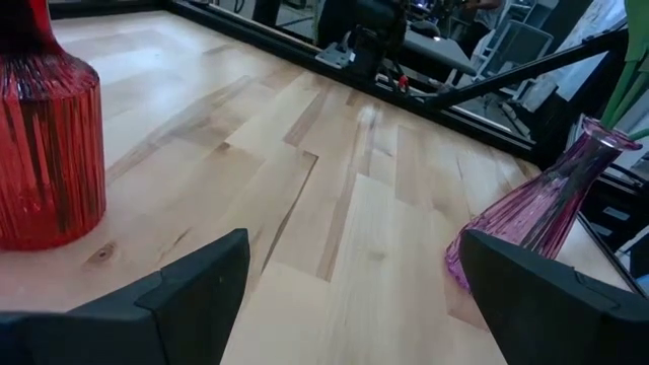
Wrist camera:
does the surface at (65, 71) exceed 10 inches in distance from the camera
no

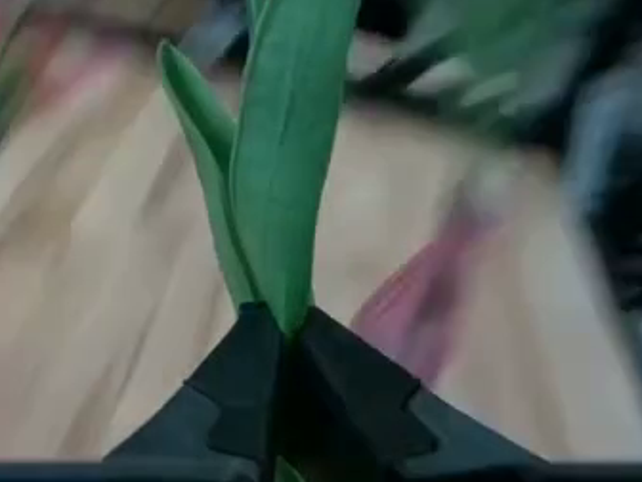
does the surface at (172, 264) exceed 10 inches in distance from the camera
yes

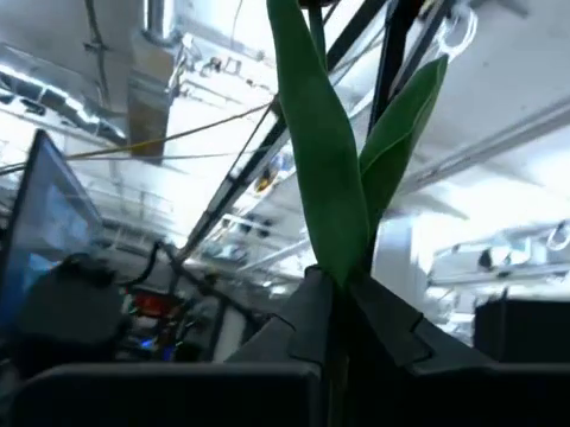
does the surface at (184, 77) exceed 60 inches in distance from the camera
yes

